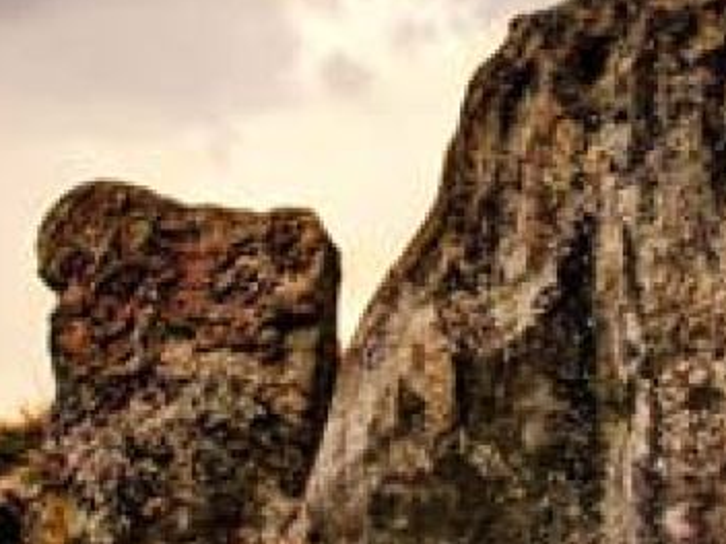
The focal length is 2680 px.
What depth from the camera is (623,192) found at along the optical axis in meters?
21.5

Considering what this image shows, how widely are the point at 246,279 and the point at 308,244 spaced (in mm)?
655

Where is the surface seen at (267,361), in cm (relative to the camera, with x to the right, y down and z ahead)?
(-86, 81, 2419)

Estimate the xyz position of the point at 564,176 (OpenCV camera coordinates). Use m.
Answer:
(1.64, -0.78, 21.83)

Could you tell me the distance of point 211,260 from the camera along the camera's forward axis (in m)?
25.0

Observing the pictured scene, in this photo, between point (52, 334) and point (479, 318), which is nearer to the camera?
point (479, 318)

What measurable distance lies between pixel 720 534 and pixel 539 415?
187 cm

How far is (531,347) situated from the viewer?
841 inches

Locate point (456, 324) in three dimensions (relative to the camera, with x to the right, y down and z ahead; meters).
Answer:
(0.76, 0.42, 21.62)

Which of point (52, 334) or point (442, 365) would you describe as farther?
point (52, 334)

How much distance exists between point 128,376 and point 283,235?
6.33ft

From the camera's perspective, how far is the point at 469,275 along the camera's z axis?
71.8 feet

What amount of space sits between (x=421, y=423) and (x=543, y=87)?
3091 millimetres

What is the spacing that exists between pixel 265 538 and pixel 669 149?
196 inches

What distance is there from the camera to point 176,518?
23.7 meters

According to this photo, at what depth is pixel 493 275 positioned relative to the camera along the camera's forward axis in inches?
858

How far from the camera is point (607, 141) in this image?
21733mm

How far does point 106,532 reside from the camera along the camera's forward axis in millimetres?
24103

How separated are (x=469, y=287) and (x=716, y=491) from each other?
2.83 meters

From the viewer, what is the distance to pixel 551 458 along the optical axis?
826 inches

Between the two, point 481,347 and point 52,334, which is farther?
point 52,334
